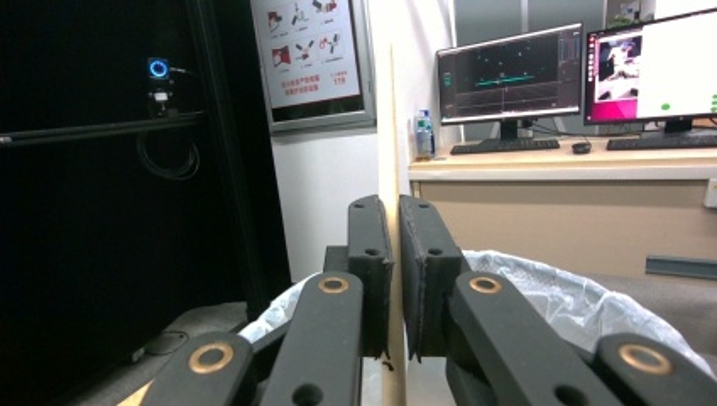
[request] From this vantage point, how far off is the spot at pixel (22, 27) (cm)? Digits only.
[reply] 110.2
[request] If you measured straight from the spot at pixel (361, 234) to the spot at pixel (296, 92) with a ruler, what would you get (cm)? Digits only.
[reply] 173.6
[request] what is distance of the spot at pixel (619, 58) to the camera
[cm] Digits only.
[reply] 138.3
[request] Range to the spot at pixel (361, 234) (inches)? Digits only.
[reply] 3.4
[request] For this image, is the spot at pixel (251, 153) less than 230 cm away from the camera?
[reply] Yes
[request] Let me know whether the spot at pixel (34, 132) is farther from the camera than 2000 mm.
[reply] No
